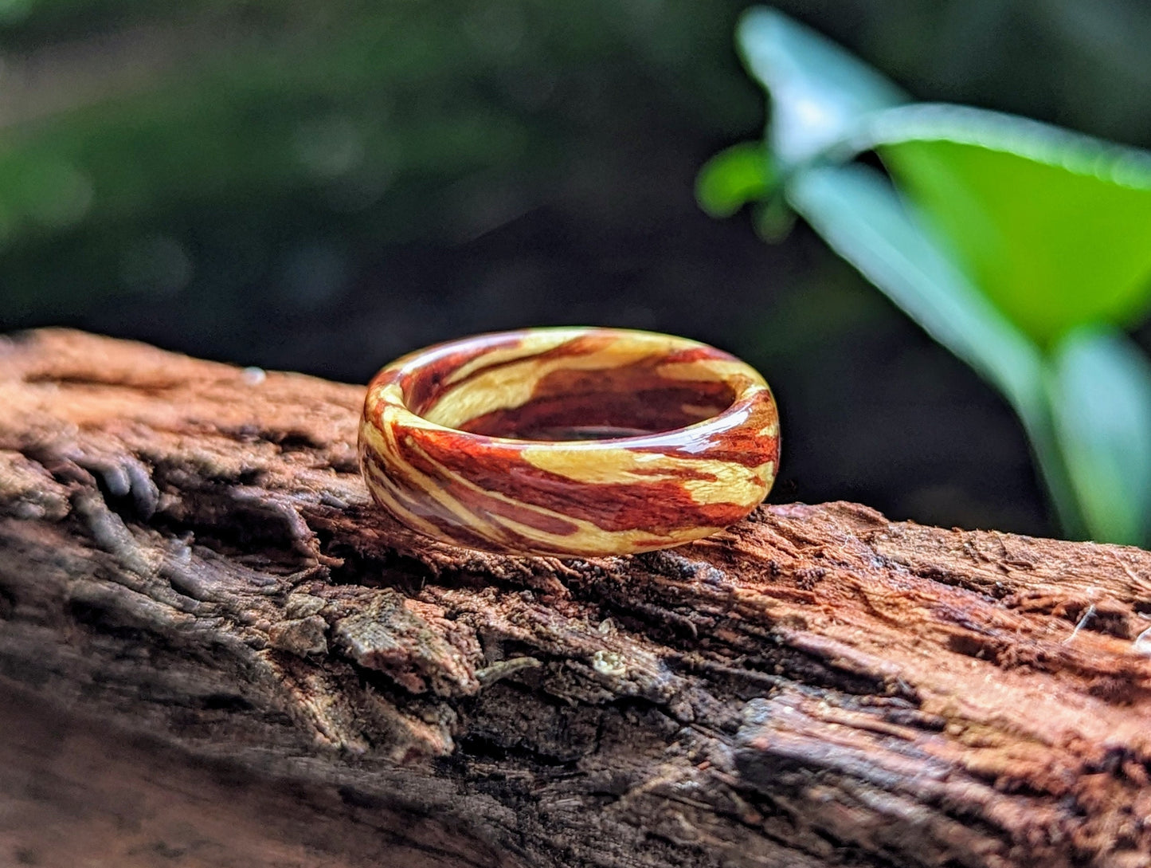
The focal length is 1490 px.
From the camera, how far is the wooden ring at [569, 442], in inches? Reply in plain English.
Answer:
The wooden ring at [569, 442] sits 3.3 inches from the camera.
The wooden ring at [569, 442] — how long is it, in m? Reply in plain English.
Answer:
The longest visible dimension of the wooden ring at [569, 442] is 0.024 metres.
